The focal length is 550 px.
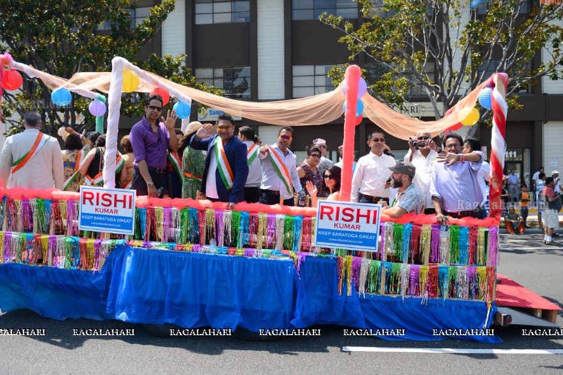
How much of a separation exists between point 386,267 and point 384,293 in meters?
0.25

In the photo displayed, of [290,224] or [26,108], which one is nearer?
[290,224]

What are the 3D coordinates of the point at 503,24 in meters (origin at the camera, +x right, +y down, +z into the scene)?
(5.63, -4.13, 13.84)

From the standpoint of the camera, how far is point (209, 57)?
25251mm

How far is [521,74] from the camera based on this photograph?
14.9m

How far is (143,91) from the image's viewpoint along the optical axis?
270 inches

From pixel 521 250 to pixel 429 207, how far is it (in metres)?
6.03

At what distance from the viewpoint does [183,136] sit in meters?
6.96

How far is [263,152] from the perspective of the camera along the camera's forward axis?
709 cm

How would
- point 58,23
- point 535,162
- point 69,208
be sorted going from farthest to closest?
1. point 535,162
2. point 58,23
3. point 69,208

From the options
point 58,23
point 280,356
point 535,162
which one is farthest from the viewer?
point 535,162

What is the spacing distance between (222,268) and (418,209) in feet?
6.34

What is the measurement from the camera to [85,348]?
4781 mm

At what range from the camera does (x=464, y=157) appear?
5.48 metres

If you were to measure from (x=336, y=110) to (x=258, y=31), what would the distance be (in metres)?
20.1

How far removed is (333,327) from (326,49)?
2039cm

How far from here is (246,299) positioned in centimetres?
494

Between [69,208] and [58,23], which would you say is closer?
[69,208]

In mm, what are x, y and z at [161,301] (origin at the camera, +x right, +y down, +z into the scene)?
(-1098, 1041, 5069)

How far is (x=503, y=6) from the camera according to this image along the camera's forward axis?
1312 cm

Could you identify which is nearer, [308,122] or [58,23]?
[308,122]

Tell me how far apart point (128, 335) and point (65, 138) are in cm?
383

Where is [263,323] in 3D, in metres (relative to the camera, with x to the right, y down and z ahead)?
(-0.16, 1.22, 4.94)
